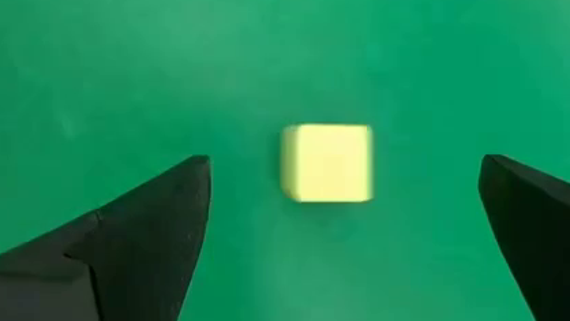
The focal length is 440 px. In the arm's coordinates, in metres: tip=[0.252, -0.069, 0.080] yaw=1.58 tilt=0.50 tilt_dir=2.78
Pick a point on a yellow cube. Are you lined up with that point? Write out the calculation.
Yellow cube: at (327, 161)
Going straight down, the gripper lands at: (303, 161)
Error right in the picture ~ 0.009 m
Error up in the picture ~ 0.000 m
Picture right, in the arm's axes = (cos(yaw), sin(yaw)) = (cos(1.58), sin(1.58)) = (-0.009, 1.000)
Picture up, in the arm's axes = (-sin(yaw), cos(yaw)) = (-1.000, -0.009)
Move = error right * picture right + error up * picture up = 0.009 * (-0.009, 1.000) + 0.000 * (-1.000, -0.009) = (0.000, 0.009) m
New position = tip + move = (0.252, -0.069) + (0.000, 0.009) = (0.252, -0.060) m
Distance to move = sqrt(0.000**2 + 0.009**2) = 0.009 m
Lined up (within 0.02 m)? 0.009 < 0.02, so yes
